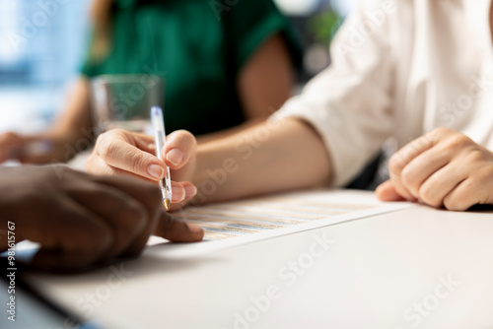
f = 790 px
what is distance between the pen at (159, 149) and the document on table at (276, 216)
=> 13.5 cm
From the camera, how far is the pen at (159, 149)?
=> 74.4 cm
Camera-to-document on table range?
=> 78.3 cm
